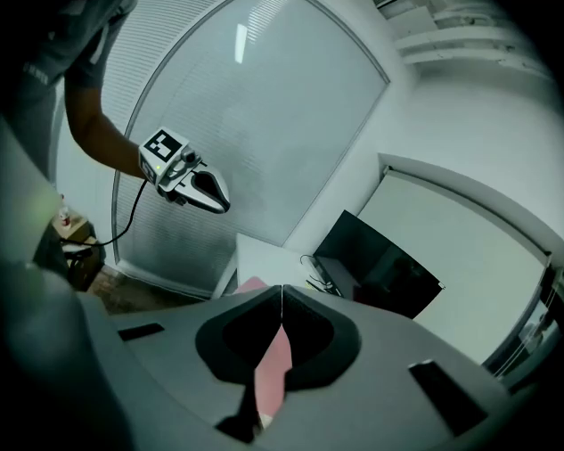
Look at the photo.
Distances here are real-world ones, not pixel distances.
dist point x=400, y=252 to point x=307, y=99? Tell me briefly.
My estimate is 87.4 centimetres.

Can you measure point x=186, y=265 to point x=314, y=269? Tell me briefly.
Roughly 92.9 centimetres.

Next, the distance between point x=175, y=147 and point x=403, y=221. Tell me briefly.
I get 113.5 centimetres.

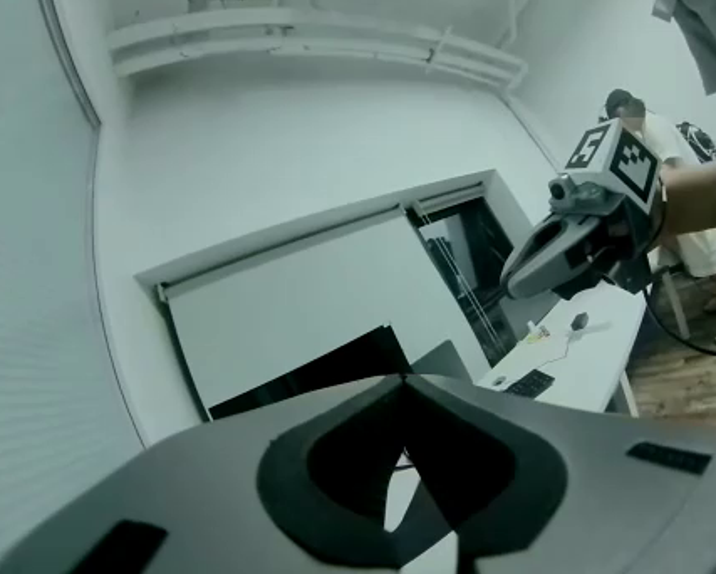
dist point x=279, y=36 to point x=609, y=125? Tell me briefly.
My estimate is 170.8 centimetres.

Can you measure point x=294, y=195 to point x=247, y=217? Tell me briefly.
Roughly 23.6 centimetres.

Next, the distance between point x=356, y=232 and point x=242, y=125. Tell me briefly.
I get 86.0 centimetres.

